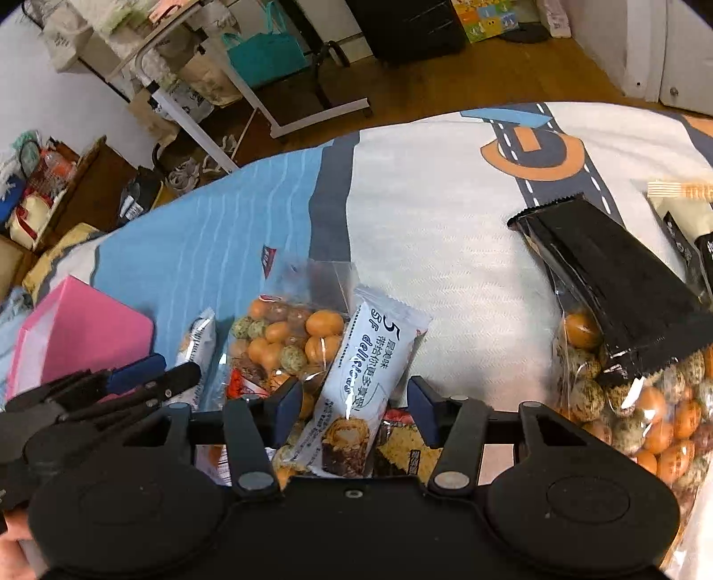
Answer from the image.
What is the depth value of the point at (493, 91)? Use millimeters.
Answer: 826 millimeters
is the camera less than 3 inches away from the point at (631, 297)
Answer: No
